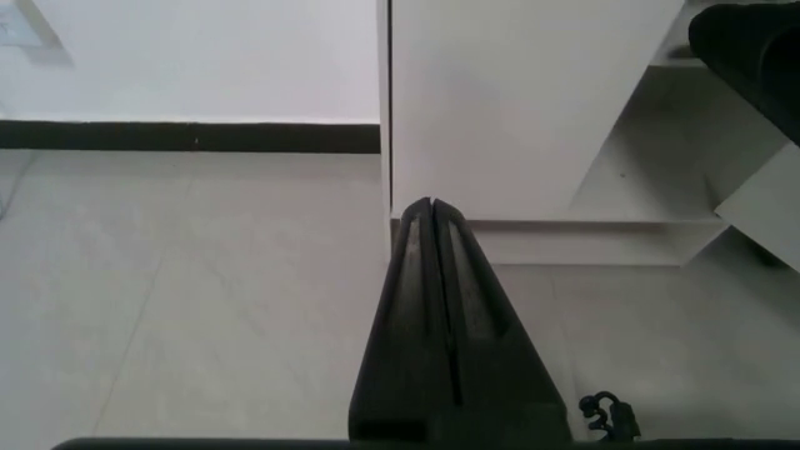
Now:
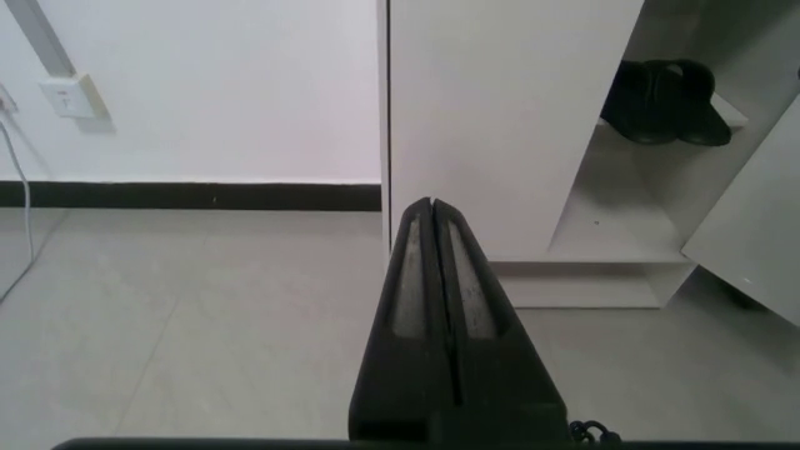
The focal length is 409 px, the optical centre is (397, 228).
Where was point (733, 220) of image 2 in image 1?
[786, 182]
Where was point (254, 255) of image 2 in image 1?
[243, 205]
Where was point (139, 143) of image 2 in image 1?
[102, 76]
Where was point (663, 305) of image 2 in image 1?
[683, 264]
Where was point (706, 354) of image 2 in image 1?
[724, 316]
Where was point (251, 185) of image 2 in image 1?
[236, 125]
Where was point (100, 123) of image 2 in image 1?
[51, 52]
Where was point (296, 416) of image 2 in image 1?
[294, 381]
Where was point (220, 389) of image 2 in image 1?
[213, 352]
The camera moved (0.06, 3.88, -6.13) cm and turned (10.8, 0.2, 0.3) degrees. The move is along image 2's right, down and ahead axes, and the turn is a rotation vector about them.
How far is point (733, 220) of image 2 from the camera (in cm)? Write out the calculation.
In image 1: (786, 182)
Lens distortion: small
Corrected for the turn = (786, 182) rotated by (-10.8, -0.2, -0.3) degrees = (782, 257)
Disparity in x = 782 − 733 = 49 px
Pixels from centre = 782 − 397 = 385 px
Depth = (focal length × move right − pixels from centre × move ahead) ÷ disparity = (409 × 0.06 − 385 × (-6.13)) ÷ 49 = (24.54 − (-2360.05)) ÷ 49 = 2384.59 ÷ 49 = 48.7 cm
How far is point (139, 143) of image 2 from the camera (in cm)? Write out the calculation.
In image 1: (102, 76)
Lens distortion: small
Corrected for the turn = (102, 76) rotated by (-10.8, -0.2, -0.3) degrees = (114, 160)
Disparity in x = 114 − 139 = -25 px
Pixels from centre = 114 − 397 = -283 px
Depth = (focal length × move right − pixels from centre × move ahead) ÷ disparity = (409 × 0.06 − (-283) × (-6.13)) ÷ (-25) = (24.54 − 1734.79) ÷ (-25) = -1710.25 ÷ (-25) = 68.4 cm
